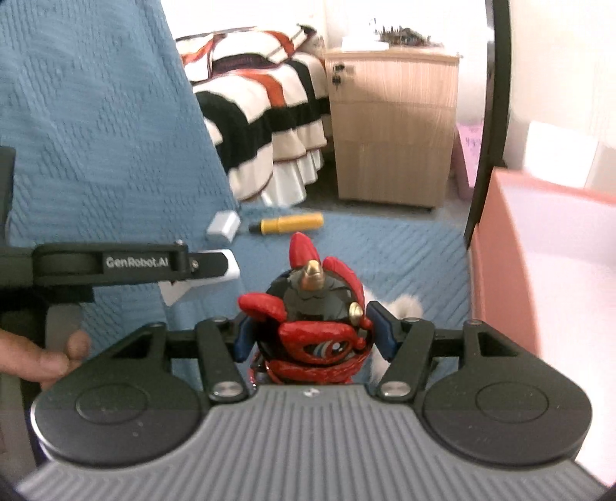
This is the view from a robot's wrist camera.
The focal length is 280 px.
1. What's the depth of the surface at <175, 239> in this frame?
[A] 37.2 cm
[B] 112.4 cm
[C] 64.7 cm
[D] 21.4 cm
[A]
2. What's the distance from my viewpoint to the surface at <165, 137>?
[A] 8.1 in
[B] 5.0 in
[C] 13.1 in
[C]
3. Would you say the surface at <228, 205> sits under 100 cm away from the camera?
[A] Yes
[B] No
[A]
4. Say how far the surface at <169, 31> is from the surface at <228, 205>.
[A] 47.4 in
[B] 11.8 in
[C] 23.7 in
[B]
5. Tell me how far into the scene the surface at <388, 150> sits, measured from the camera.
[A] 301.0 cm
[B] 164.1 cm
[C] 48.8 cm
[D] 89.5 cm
[D]
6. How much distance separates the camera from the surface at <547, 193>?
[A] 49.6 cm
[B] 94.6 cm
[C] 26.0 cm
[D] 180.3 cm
[C]
